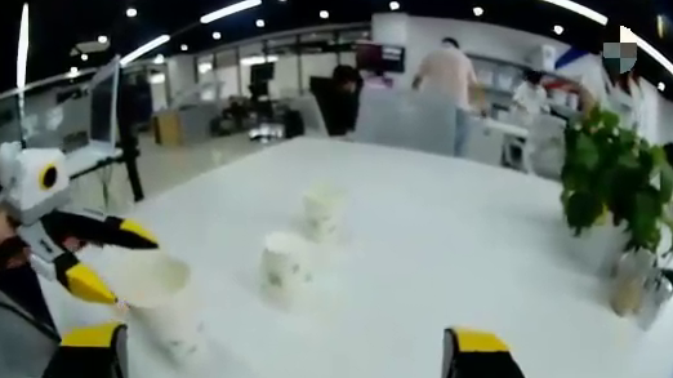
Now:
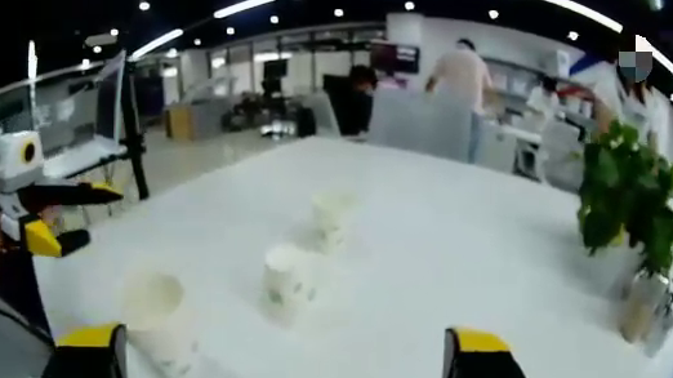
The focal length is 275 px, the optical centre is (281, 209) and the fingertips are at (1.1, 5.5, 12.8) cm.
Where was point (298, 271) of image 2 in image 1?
[294, 254]
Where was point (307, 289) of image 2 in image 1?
[304, 272]
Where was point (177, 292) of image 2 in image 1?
[182, 272]
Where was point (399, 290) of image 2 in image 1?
[390, 276]
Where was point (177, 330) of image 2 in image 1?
[183, 311]
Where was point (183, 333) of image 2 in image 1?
[189, 314]
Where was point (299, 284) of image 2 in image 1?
[297, 265]
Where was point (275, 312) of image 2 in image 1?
[274, 295]
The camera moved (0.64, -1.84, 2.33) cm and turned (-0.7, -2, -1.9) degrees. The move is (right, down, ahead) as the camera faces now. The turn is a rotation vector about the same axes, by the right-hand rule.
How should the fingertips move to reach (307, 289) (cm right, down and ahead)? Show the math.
Same point in image 1: (304, 272)
Lens distortion: too large to triangulate
Estimated depth ≈ 29.0 cm
Right of the camera ≈ 2.8 cm
Down from the camera ≈ 8.7 cm
Offset = (right, down, depth) - fingertips = (2.8, 8.7, 29.0) - (1.1, 5.5, 12.8) = (1.7, 3.2, 16.2) cm
Would the fingertips close on that exact spot? no
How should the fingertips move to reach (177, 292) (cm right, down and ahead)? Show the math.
Same point in image 1: (182, 272)
Lens distortion: too large to triangulate
Estimated depth ≈ 22.3 cm
Right of the camera ≈ -9.3 cm
Down from the camera ≈ 7.3 cm
Offset = (right, down, depth) - fingertips = (-9.3, 7.3, 22.3) - (1.1, 5.5, 12.8) = (-10.4, 1.8, 9.5) cm
Would the fingertips close on that exact spot? no
